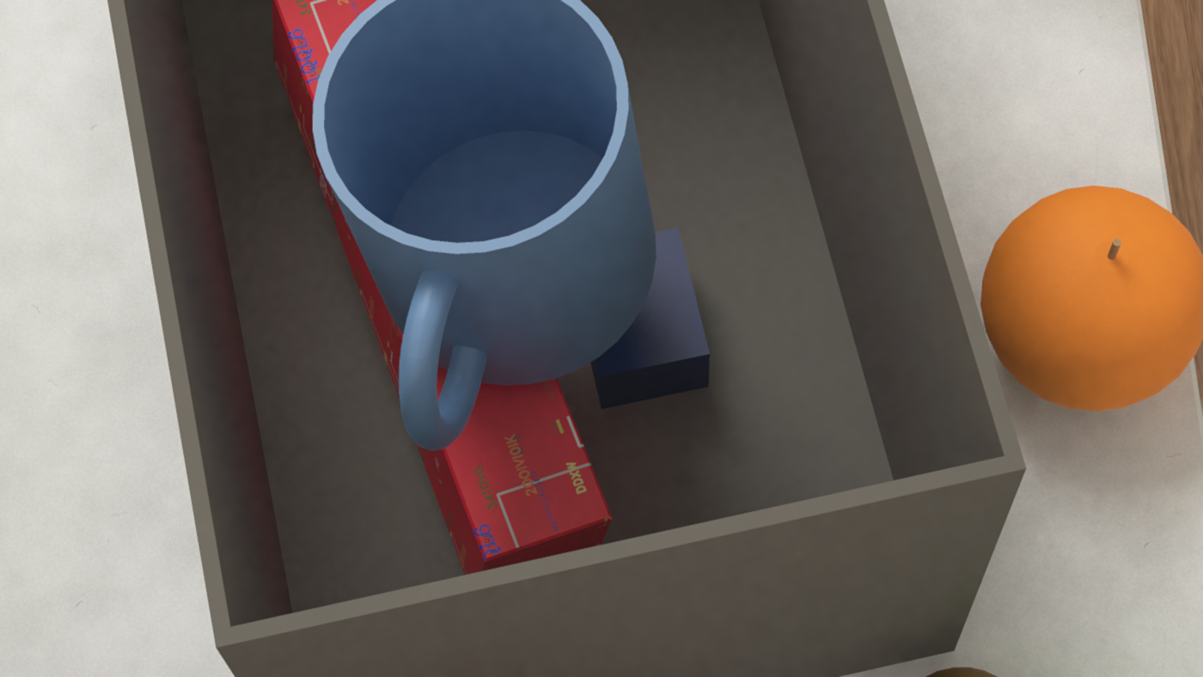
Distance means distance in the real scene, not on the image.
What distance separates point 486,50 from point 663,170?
138 millimetres

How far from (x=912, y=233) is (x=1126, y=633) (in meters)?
0.17

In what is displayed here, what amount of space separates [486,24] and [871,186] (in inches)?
4.68

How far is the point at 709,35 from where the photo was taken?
0.84 metres

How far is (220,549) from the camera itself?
612 millimetres

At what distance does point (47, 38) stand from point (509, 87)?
0.696 ft

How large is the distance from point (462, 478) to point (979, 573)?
5.90 inches

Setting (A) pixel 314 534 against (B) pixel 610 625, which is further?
(A) pixel 314 534

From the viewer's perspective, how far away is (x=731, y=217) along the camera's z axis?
81.9 cm

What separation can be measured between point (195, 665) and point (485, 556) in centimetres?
11.4

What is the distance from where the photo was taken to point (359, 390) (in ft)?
2.62

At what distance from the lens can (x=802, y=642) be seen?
71.4cm

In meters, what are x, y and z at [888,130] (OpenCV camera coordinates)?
(0.077, -0.056, 0.667)

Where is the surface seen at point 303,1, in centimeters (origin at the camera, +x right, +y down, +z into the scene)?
(-9.2, -10.4, 76.9)

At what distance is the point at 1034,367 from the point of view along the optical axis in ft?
2.48

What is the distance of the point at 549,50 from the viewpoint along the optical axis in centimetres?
69.3

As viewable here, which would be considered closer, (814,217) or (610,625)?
(610,625)

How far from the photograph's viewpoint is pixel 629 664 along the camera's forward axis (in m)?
0.69

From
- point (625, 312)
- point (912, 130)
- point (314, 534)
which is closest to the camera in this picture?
point (912, 130)

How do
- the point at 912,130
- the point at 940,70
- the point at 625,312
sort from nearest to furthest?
the point at 912,130 < the point at 625,312 < the point at 940,70

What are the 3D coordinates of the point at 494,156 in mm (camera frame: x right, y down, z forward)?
(-32, -54, 747)

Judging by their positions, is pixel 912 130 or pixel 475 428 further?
pixel 475 428

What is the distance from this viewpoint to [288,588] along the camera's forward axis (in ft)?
2.54
